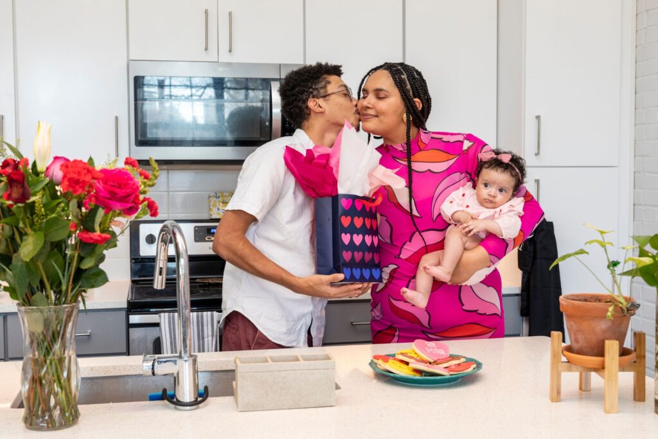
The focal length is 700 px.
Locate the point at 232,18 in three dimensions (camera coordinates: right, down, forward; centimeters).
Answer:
(-42, -87, 305)

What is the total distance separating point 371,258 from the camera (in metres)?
1.75

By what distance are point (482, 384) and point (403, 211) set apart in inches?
27.4

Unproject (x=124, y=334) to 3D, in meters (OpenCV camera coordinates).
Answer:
(-0.79, 0.45, 2.73)

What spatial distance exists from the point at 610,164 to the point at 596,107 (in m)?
0.27

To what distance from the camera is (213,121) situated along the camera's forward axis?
3.00 metres

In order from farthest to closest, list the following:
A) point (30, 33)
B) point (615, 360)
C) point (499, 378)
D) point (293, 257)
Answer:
point (30, 33), point (293, 257), point (499, 378), point (615, 360)

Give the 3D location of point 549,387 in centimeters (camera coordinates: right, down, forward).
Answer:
(45, 34, 143)

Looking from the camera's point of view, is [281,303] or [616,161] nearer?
[281,303]

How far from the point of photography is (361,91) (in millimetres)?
2344

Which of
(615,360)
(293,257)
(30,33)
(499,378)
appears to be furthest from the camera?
(30,33)

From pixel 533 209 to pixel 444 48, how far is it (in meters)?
1.44

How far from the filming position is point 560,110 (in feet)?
10.4

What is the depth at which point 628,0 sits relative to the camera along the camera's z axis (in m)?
3.21

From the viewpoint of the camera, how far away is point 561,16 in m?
3.15

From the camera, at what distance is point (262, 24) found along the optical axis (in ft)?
10.1

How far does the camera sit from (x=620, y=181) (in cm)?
326

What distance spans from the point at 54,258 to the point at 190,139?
6.07ft

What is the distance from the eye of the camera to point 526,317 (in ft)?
10.1

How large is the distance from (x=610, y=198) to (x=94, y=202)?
269cm

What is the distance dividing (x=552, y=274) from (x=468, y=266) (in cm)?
117

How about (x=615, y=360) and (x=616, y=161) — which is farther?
(x=616, y=161)

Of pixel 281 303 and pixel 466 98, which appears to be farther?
pixel 466 98
